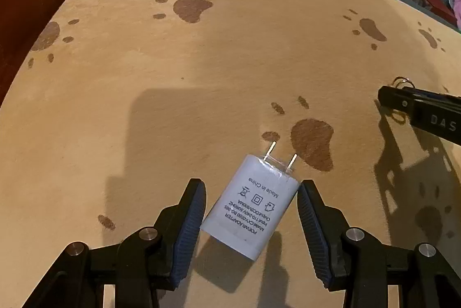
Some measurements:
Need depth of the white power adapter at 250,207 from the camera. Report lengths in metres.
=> ~0.108 metres
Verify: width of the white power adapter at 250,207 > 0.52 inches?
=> yes
